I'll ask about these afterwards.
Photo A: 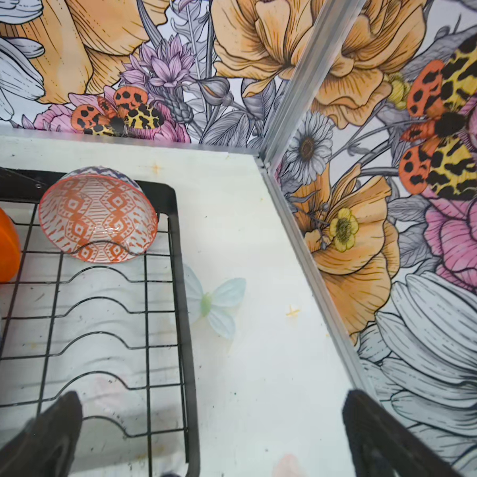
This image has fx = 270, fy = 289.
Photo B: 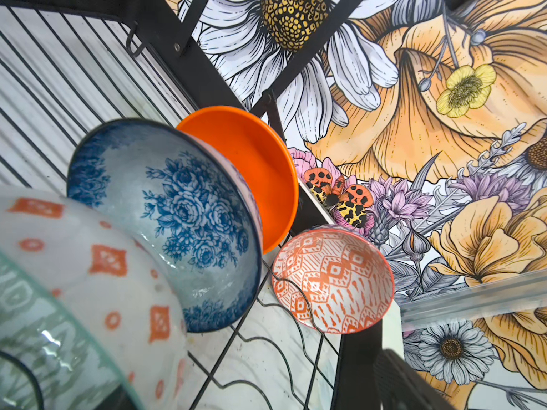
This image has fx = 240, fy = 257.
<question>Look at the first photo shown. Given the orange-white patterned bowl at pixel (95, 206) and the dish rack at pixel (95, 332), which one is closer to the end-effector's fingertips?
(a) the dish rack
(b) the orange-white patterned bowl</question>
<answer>(a)</answer>
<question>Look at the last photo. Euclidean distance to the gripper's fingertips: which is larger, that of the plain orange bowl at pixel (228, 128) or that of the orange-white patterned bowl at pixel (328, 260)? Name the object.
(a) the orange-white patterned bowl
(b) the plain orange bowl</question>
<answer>(a)</answer>
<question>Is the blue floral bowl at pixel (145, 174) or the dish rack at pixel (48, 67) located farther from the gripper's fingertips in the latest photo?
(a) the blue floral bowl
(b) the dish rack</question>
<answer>(b)</answer>
